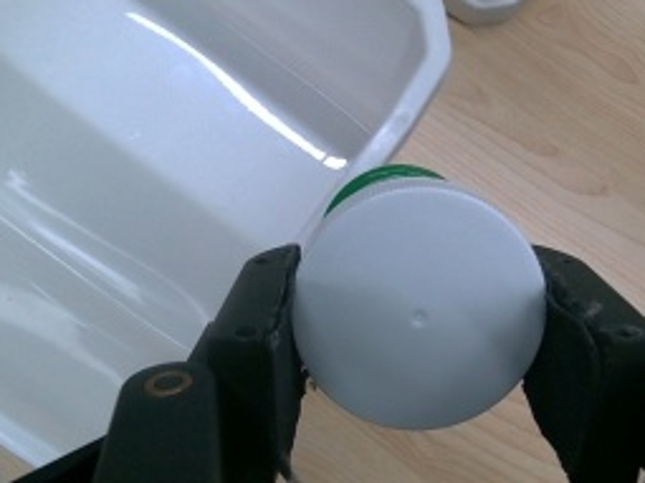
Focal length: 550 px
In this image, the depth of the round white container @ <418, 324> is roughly 0.085 meters.
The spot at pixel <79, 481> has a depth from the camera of 0.070 meters.
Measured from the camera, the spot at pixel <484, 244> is 0.083 meters away.
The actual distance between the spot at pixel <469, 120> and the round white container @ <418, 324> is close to 0.225 meters.
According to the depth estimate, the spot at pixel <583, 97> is 0.285 meters from the camera.
